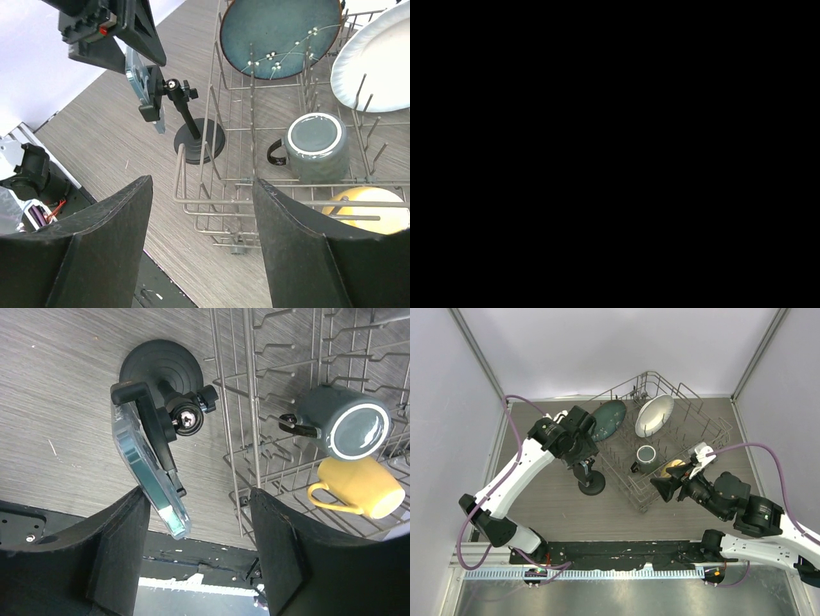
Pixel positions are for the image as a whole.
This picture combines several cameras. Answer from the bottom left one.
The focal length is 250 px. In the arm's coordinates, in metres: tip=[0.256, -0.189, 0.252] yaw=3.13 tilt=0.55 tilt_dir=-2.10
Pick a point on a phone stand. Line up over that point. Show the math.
Phone stand: at (162, 366)
Spot straight below the gripper: (152, 413)
Error right in the picture ~ 0.015 m
Error up in the picture ~ 0.062 m
Picture right, in the arm's axes = (cos(yaw), sin(yaw)) = (cos(3.13), sin(3.13)) = (-1.000, 0.012)
Picture up, in the arm's axes = (-sin(yaw), cos(yaw)) = (-0.012, -1.000)
Move = error right * picture right + error up * picture up = 0.015 * (-1.000, 0.012) + 0.062 * (-0.012, -1.000) = (-0.016, -0.062) m
Target = tip + move = (0.256, -0.189) + (-0.016, -0.062) = (0.240, -0.251) m
Distance to move = sqrt((-0.016)**2 + (-0.062)**2) = 0.064 m
Already lined up (within 0.02 m)? 0.064 >= 0.02, so no
